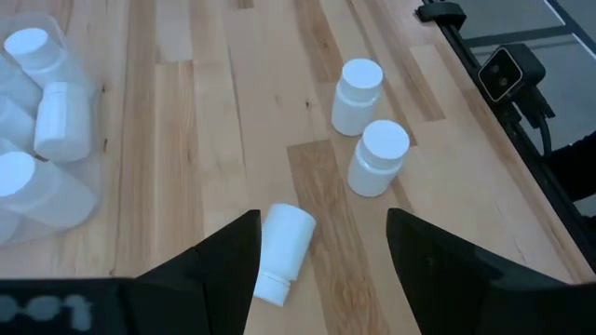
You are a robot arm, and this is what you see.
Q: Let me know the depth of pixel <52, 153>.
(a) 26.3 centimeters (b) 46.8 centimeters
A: a
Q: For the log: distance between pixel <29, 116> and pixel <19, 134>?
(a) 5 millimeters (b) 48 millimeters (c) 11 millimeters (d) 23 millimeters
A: d
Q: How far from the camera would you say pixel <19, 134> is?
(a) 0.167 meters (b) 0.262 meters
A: b
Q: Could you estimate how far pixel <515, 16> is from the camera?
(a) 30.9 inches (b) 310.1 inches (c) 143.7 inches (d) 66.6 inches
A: d
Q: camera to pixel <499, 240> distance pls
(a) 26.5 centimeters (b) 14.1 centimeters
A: a
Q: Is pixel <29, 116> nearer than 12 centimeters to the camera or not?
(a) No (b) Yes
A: a
